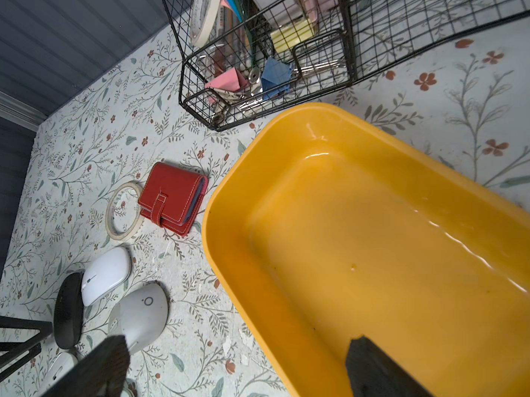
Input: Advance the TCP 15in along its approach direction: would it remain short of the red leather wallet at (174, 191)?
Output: no
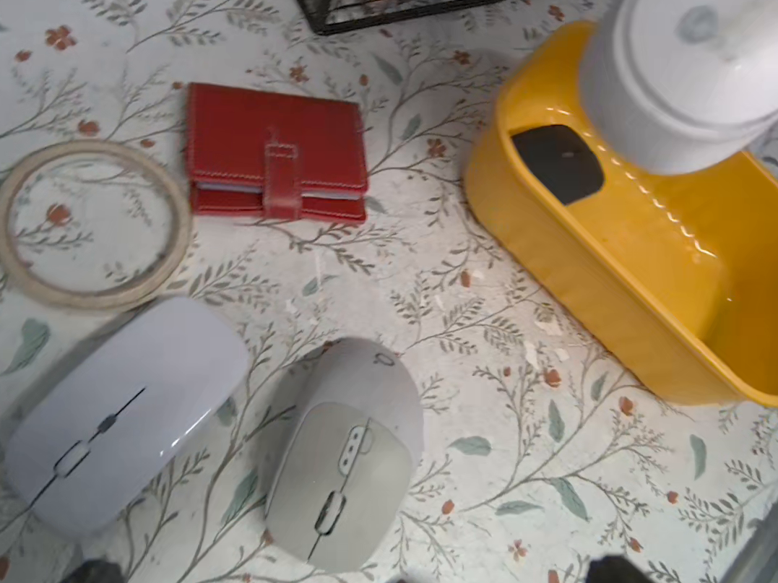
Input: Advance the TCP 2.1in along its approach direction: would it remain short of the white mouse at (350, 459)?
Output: yes
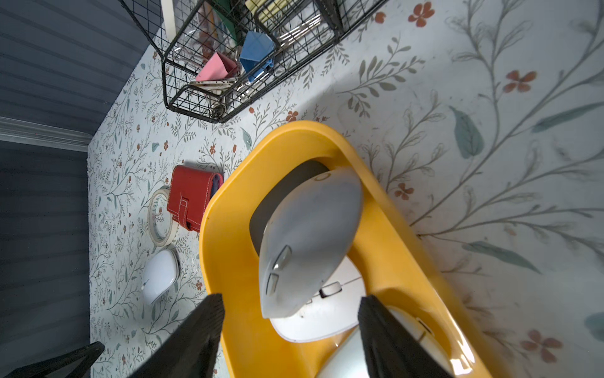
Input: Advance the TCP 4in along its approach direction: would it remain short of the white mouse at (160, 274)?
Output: yes
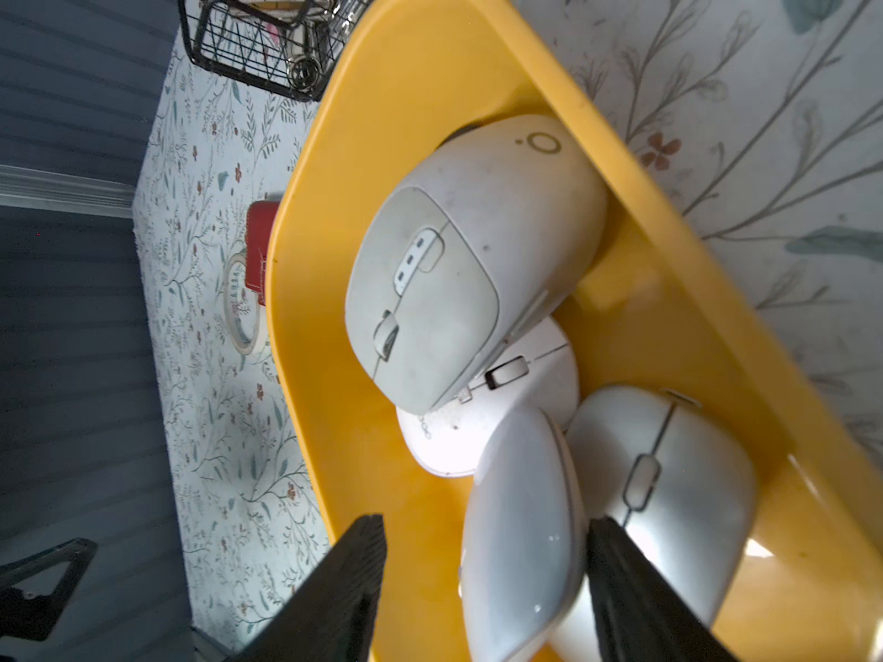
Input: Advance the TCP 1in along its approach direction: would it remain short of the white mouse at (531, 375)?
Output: yes
